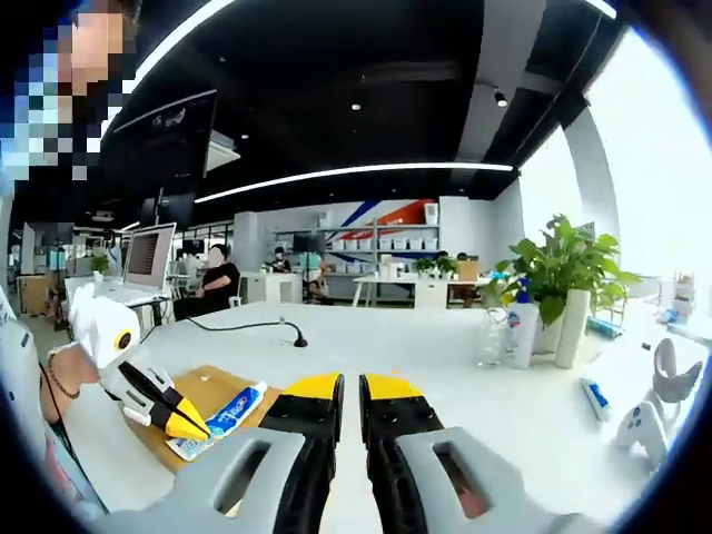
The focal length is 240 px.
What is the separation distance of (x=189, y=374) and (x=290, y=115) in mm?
3185

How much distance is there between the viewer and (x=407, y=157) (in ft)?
12.60

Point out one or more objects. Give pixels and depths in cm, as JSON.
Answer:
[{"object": "table", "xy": [468, 367], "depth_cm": 42.6}]

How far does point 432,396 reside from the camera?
1.093ft

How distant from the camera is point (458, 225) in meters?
4.59

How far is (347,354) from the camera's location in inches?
21.25

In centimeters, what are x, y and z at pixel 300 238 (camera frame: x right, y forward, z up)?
(-93.9, 419.0, 53.6)

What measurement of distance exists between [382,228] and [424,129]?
8.359 feet

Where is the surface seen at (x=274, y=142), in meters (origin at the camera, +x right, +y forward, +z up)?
(-1.232, 3.187, 1.969)

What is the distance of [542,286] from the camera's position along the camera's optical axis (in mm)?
403

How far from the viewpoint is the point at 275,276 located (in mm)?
3584

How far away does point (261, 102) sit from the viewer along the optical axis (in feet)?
7.23

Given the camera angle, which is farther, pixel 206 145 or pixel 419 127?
pixel 419 127

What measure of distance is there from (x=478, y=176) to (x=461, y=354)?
186.60 inches

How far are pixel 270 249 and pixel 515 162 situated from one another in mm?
5730

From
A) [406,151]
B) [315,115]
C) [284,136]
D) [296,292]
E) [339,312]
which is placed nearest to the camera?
[339,312]

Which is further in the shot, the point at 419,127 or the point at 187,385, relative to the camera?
the point at 419,127

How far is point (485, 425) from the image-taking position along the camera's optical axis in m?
0.23
